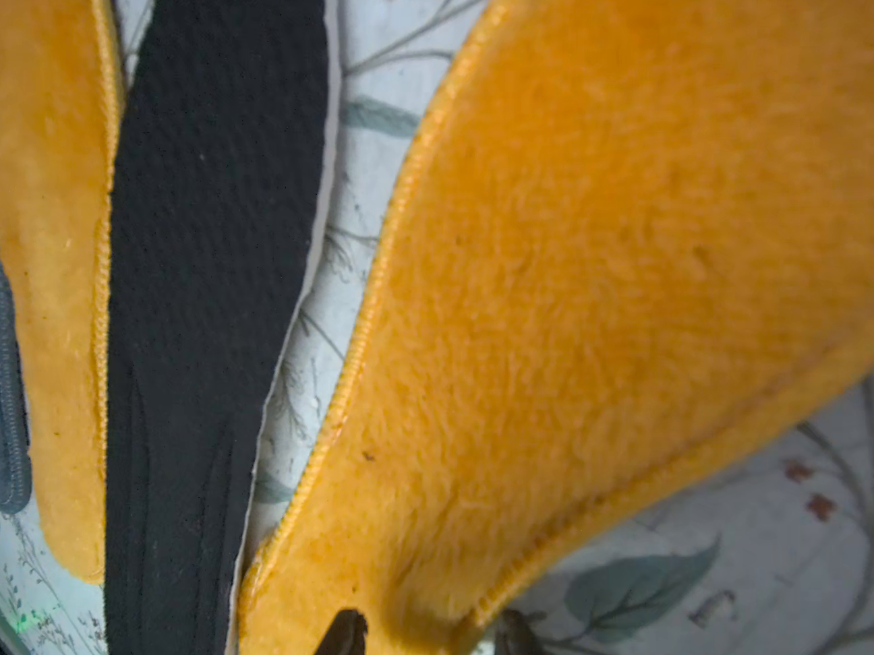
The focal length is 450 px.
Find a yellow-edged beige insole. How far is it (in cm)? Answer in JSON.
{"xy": [709, 179], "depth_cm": 6.8}
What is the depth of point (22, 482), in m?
0.21
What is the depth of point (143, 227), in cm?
13.1
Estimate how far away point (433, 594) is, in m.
0.10
